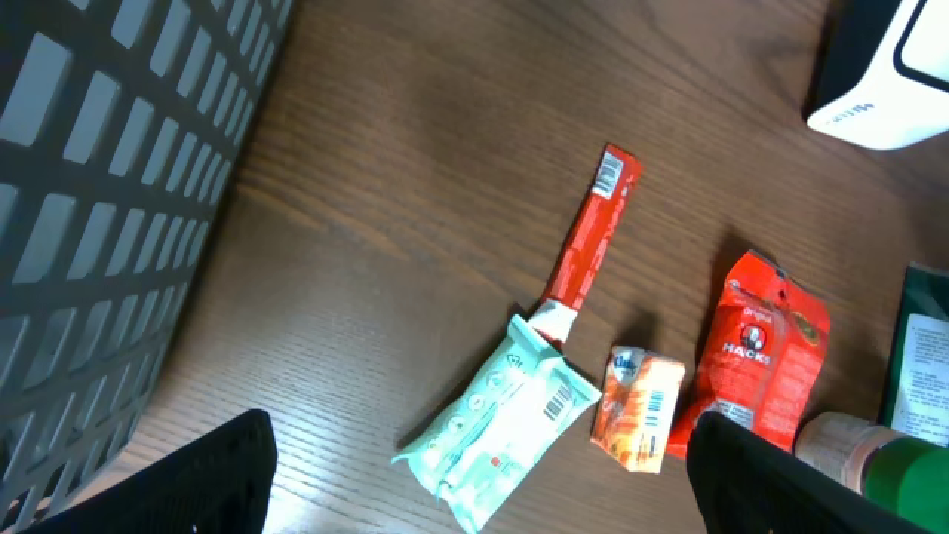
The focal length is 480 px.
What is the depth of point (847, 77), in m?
0.35
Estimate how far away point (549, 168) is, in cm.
35.2
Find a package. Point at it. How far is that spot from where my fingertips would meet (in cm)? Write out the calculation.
Where the fingertips would meet: pixel (473, 437), depth ~ 9.5 cm
Package: pixel (765, 343), depth ~ 33.2 cm
Ahead = object depth - fingertip depth = 33.2 - 9.5 = 23.7 cm
Right of the fingertips ~ 20.1 cm
Down from the fingertips ~ 1.9 cm
Distance = sqrt(ahead**2 + right**2 + down**2) = sqrt(23.7**2 + 20.1**2 + 1.9**2) = 31.1 cm
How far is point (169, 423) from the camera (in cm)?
31.2
